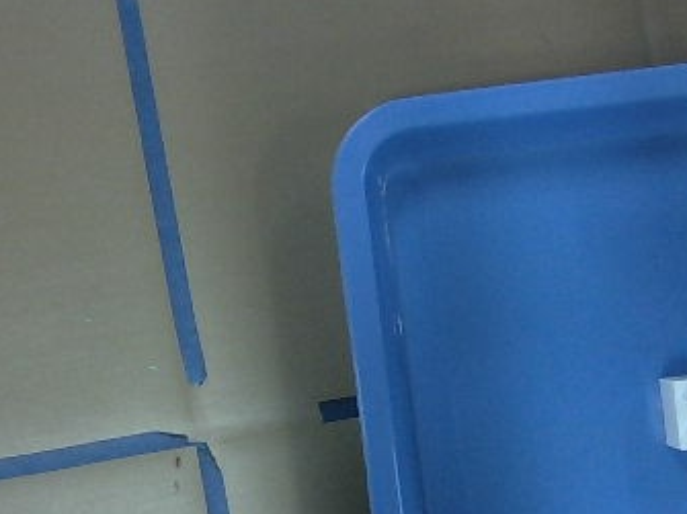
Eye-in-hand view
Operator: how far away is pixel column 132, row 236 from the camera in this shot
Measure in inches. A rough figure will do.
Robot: 18 inches
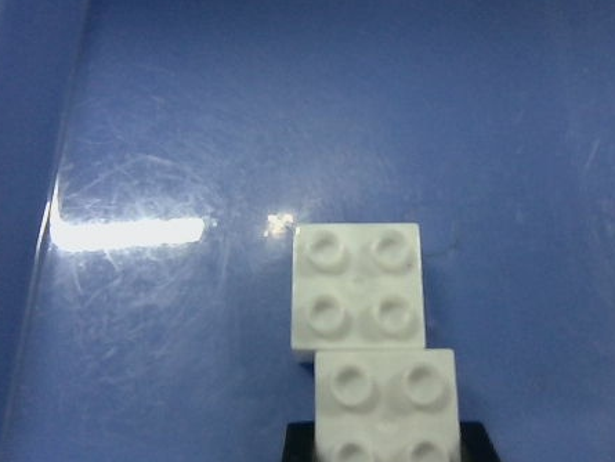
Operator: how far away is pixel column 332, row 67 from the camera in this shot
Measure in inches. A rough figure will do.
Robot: 8 inches
